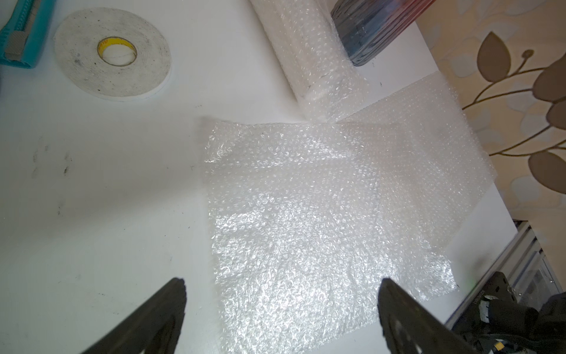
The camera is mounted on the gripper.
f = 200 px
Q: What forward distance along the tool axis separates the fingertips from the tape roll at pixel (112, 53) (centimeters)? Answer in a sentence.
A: The forward distance from the fingertips along the approach axis to the tape roll at pixel (112, 53) is 23 centimeters.
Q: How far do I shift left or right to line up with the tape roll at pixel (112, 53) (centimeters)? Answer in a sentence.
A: To line the gripper up with the tape roll at pixel (112, 53), it needs to move 22 centimeters left.
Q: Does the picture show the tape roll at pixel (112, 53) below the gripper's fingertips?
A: No.
